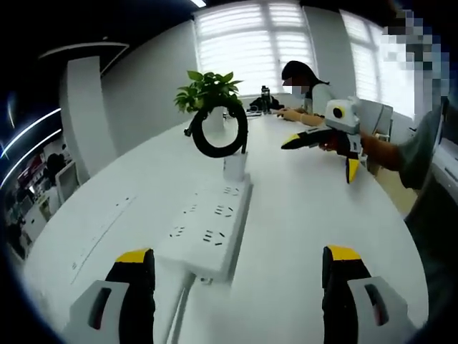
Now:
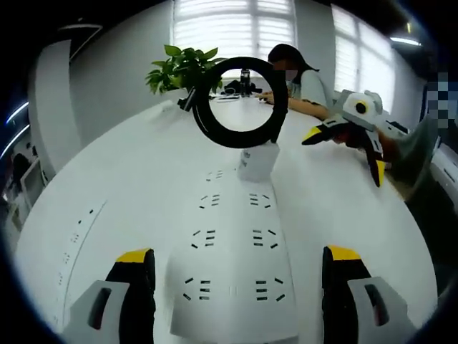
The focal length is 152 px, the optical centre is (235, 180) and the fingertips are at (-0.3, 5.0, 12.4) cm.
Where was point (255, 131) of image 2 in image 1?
[231, 145]
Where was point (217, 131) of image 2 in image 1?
[206, 147]
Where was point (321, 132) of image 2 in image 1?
[300, 138]
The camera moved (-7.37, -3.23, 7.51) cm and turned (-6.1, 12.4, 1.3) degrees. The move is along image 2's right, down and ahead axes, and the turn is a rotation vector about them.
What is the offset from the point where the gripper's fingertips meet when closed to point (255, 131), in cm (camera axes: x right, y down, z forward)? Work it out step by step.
In image 1: (231, 145)
Lens distortion: small
Corrected for the turn = (231, 145) rotated by (6.1, -12.4, -1.3) degrees = (196, 127)
Parallax in x = 196 - 255 = -59 px
Pixels from centre = 196 - 235 = -39 px
Depth = (focal length * move right - pixels from centre * move ahead) / parallax = (152 * (-7.37) - (-39) * 7.51) / (-59) = (-1120.24 - (-292.89)) / (-59) = -827.35 / (-59) = 14.0 cm
Right of the camera: about 2.0 cm
Down from the camera: about -4.7 cm
From the fingertips = (right, down, depth) - fingertips = (2.0, -4.7, 14.0) - (-0.3, 5.0, 12.4) = (2.3, -9.7, 1.6) cm
Between the fingers? no
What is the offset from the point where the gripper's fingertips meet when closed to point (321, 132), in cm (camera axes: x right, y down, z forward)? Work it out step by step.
In image 1: (300, 138)
Lens distortion: too large to triangulate
Depth by eye: about 25.0 cm
Right of the camera: about 16.7 cm
Down from the camera: about -9.1 cm
From the fingertips = (right, down, depth) - fingertips = (16.7, -9.1, 25.0) - (-0.3, 5.0, 12.4) = (17.0, -14.1, 12.6) cm
Between the fingers? no
